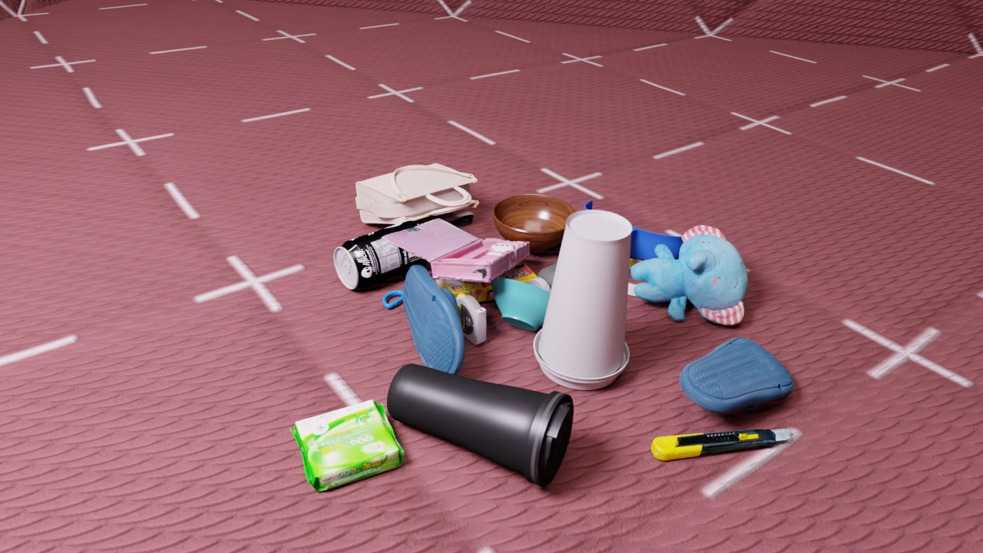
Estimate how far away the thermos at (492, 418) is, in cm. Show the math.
Edges: (393, 377), (567, 447)
True span across the view ≈ 22.1 cm
Span in pixels = √((567 − 393)² + (447 − 377)²) = 188 px
Focal length ≈ 700 px
Distance = focal length × true span / span in pixels = 700 × 22.1 / 188 = 82.3 cm
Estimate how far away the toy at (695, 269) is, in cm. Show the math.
Edges: (631, 275), (747, 275)
True span across the view ≈ 18.3 cm
Span in pixels = 747 − 631 = 116 px
Distance = focal length × true span / span in pixels = 700 × 18.3 / 116 = 110.4 cm
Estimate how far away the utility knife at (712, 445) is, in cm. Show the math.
Edges: (651, 449), (790, 438)
True span across the view ≈ 17.2 cm
Span in pixels = √((790 − 651)² + (449 − 438)²) = 139 px
Distance = focal length × true span / span in pixels = 700 × 17.2 / 139 = 86.6 cm
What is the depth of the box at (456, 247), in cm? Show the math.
Edges: (384, 235), (511, 268)
True span across the view ≈ 20.2 cm
Span in pixels = √((511 − 384)² + (268 − 235)²) = 131 px
Distance = focal length × true span / span in pixels = 700 × 20.2 / 131 = 107.9 cm
